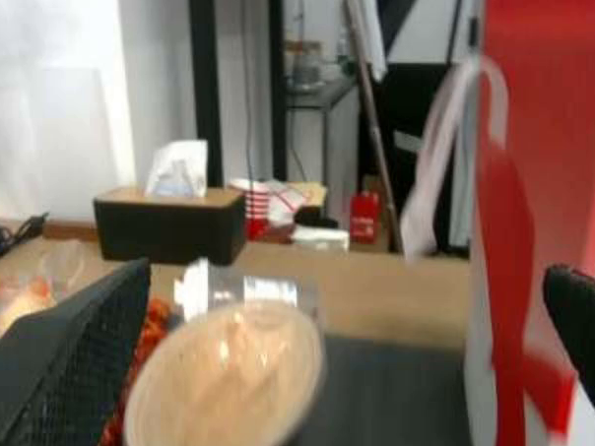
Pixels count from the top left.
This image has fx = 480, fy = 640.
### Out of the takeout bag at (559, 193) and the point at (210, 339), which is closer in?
takeout bag at (559, 193)

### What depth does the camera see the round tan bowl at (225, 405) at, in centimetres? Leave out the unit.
43.0

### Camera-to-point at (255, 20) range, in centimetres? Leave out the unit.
128.5

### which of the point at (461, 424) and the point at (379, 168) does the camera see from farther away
point at (379, 168)

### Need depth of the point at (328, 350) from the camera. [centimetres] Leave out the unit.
56.2

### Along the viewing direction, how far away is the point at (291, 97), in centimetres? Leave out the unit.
185.0

